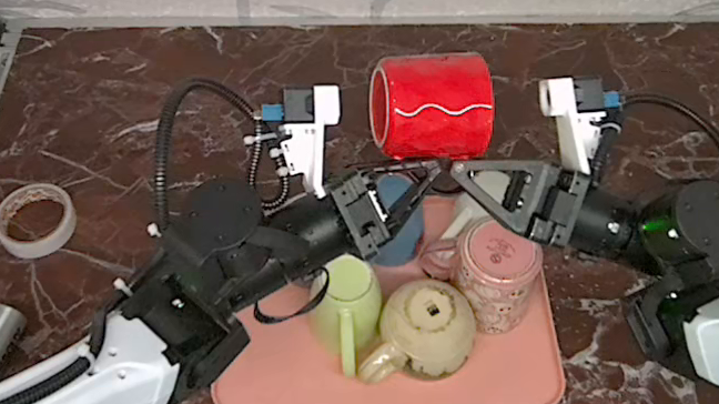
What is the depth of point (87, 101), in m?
1.150
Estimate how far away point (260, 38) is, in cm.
123.2
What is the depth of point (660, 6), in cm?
127.8
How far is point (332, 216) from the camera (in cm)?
64.4
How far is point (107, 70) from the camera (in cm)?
119.3
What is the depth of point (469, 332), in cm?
85.7
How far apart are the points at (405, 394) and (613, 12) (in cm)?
70.7
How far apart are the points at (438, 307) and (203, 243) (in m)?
0.370
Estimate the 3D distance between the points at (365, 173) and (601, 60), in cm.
67.2
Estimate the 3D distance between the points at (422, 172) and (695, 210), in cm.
21.2
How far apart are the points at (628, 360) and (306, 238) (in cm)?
48.0
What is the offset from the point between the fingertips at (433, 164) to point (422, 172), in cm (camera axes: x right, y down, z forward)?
-1.0, 0.6, -0.9
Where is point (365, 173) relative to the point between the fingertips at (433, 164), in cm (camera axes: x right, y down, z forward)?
-5.8, 0.4, -3.6
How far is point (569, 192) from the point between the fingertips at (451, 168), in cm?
10.2
